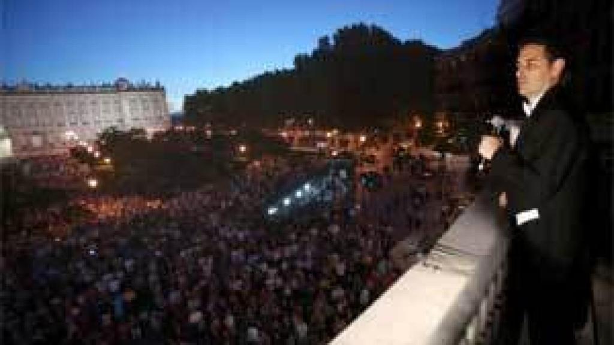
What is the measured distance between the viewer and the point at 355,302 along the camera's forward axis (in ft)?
42.6

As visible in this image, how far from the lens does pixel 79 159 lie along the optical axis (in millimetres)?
56781

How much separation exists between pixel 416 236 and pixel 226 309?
683cm

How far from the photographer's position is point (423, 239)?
16.3m

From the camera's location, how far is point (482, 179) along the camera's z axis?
4203 mm

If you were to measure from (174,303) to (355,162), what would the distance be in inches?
1149

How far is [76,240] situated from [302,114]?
52855 millimetres

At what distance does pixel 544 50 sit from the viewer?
2.82m

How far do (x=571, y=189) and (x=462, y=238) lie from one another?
0.70 metres

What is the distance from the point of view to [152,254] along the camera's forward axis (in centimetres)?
1862

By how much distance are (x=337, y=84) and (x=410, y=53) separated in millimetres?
9455

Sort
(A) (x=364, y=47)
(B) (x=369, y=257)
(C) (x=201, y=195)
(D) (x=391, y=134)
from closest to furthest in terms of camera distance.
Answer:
1. (B) (x=369, y=257)
2. (C) (x=201, y=195)
3. (D) (x=391, y=134)
4. (A) (x=364, y=47)

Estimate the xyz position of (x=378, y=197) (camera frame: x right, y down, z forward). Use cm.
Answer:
(335, 117, 2662)

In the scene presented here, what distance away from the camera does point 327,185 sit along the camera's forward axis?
1219 inches

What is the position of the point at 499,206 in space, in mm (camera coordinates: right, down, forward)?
(1335, 235, 3922)

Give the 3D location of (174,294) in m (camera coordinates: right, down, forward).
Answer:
(-3.25, 3.00, 13.84)

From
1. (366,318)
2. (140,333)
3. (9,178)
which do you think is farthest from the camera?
(9,178)

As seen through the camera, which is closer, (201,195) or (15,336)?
(15,336)

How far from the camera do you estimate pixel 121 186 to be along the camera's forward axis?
44.1 meters

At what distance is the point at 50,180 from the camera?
55719mm

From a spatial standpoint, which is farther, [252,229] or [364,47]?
[364,47]

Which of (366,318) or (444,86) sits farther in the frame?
(444,86)

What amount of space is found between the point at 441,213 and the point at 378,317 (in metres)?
17.9
